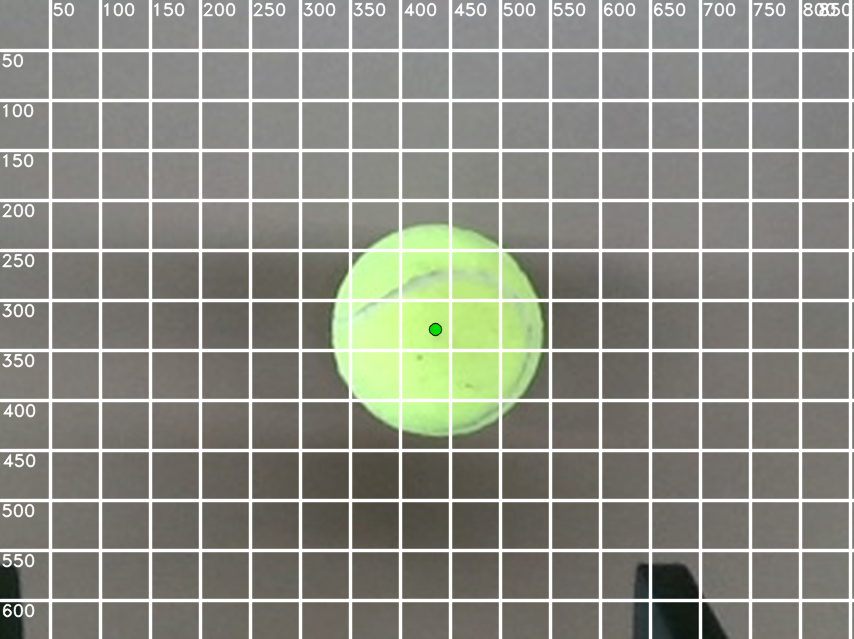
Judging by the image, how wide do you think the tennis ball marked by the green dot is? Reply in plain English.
My estimate is 64 mm.
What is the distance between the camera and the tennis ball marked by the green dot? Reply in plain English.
Estimated at 304 mm.
